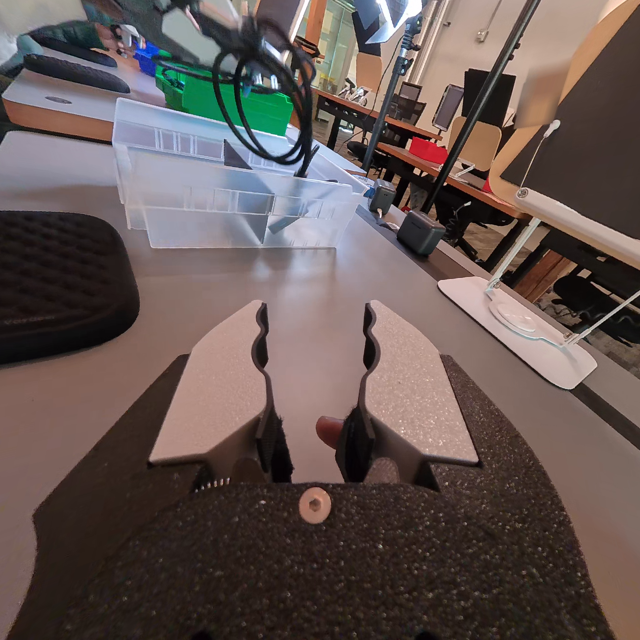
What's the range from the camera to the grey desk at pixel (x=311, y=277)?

35.9 centimetres

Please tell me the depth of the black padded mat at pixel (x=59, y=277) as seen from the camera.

21.1 centimetres

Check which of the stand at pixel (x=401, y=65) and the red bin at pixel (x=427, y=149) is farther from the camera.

the red bin

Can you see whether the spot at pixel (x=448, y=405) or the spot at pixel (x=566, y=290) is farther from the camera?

the spot at pixel (x=566, y=290)

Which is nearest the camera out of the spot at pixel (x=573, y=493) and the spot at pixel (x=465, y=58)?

the spot at pixel (x=573, y=493)

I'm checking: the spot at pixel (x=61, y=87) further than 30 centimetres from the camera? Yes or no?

yes

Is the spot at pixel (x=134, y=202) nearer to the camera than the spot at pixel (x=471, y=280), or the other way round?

the spot at pixel (x=134, y=202)

